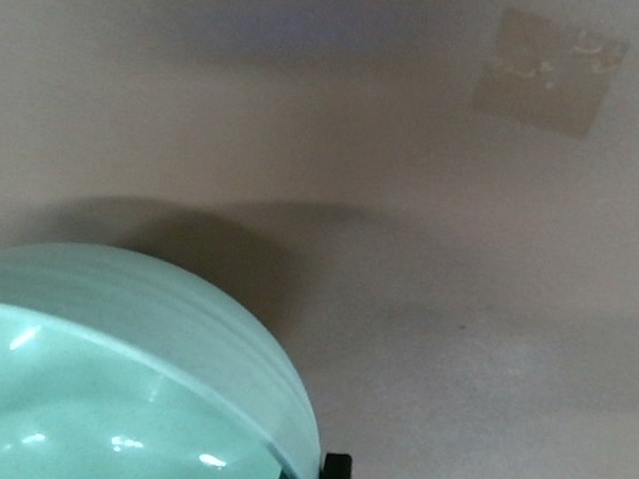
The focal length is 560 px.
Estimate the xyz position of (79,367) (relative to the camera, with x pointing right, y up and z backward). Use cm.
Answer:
(-7.6, -4.1, -18.0)

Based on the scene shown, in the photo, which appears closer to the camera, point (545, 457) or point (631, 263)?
point (631, 263)

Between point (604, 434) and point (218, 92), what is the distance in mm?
168

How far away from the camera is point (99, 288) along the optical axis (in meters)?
0.12

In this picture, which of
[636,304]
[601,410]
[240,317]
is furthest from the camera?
[601,410]

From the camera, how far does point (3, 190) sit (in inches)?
7.04

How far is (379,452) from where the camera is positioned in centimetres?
21.0

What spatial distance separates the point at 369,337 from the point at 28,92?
121 millimetres

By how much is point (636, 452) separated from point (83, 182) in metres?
0.20

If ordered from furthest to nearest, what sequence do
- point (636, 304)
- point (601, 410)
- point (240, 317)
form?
point (601, 410), point (636, 304), point (240, 317)

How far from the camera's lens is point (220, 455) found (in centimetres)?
18.8

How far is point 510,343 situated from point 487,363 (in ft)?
0.04

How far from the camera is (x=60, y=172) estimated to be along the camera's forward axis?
0.17 m

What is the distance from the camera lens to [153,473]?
0.622 feet

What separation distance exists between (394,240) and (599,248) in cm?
5.7

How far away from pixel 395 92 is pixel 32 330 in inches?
4.99

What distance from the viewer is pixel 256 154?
157 mm

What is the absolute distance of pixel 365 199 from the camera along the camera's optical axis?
0.16 m

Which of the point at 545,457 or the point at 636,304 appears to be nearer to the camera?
the point at 636,304

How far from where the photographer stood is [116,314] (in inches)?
4.47

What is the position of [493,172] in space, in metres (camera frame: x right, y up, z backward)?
(0.046, 0.018, -0.146)

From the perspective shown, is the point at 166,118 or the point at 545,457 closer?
the point at 166,118

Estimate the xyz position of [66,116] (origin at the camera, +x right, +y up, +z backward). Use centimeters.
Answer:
(-6.9, 3.3, -16.2)
